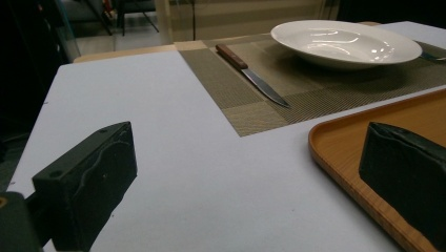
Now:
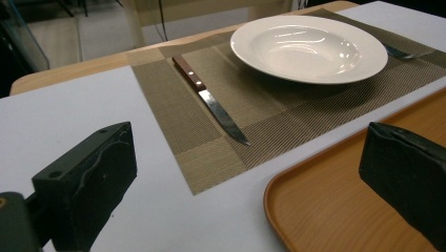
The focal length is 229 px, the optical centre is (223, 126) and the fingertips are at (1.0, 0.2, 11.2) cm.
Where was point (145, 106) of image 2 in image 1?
[193, 76]
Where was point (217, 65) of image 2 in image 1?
[255, 55]
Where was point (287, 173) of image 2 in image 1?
[330, 124]
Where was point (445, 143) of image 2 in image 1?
out of view
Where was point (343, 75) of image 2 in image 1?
[378, 61]
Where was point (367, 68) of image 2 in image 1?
[401, 57]
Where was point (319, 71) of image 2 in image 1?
[353, 59]
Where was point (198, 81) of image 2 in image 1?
[241, 62]
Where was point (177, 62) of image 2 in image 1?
[220, 48]
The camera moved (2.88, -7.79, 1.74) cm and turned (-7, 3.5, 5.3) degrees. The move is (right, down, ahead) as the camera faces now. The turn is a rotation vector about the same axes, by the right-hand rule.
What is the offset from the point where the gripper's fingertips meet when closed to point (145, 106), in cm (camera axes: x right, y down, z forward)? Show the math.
Same point in image 1: (193, 76)
Lens distortion: small
Corrected for the turn = (193, 76) rotated by (7, -3.5, -5.3) degrees = (171, 49)
Disparity in y = 49 − 106 = -57 px
Pixels from centre = 49 − 126 = -77 px
Depth = (focal length × move down − pixels from centre × move ahead) / disparity = (229 × (-7.79) − (-77) × 1.74) / (-57) = (-1783.91 − (-133.98)) / (-57) = -1649.93 / (-57) = 28.9 cm
Right of the camera = (x − centre x) × depth / focal length = (145 − 223) × 28.9 / 229 = -9.8 cm
Down from the camera = (y − centre y) × depth / focal length = (106 − 126) × 28.9 / 229 = -2.5 cm
Offset = (right, down, depth) − fingertips = (-9.8, -2.5, 28.9) − (1.0, 0.2, 11.2) = (-10.8, -2.7, 17.7) cm
If I closed now, would that point be between the fingertips? no
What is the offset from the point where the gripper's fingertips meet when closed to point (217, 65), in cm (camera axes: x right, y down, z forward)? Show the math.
Same point in image 1: (255, 55)
Lens distortion: small
Corrected for the turn = (255, 55) rotated by (7, -3.5, -5.3) degrees = (234, 21)
Disparity in y = 21 − 65 = -44 px
Pixels from centre = 21 − 126 = -105 px
Depth = (focal length × move down − pixels from centre × move ahead) / disparity = (229 × (-7.79) − (-105) × 1.74) / (-44) = (-1783.91 − (-182.7)) / (-44) = -1601.21 / (-44) = 36.4 cm
Right of the camera = (x − centre x) × depth / focal length = (217 − 223) × 36.4 / 229 = -1.0 cm
Down from the camera = (y − centre y) × depth / focal length = (65 − 126) × 36.4 / 229 = -9.7 cm
Offset = (right, down, depth) − fingertips = (-1.0, -9.7, 36.4) − (1.0, 0.2, 11.2) = (-2.0, -9.9, 25.2) cm
If I closed now, would that point be between the fingertips? no
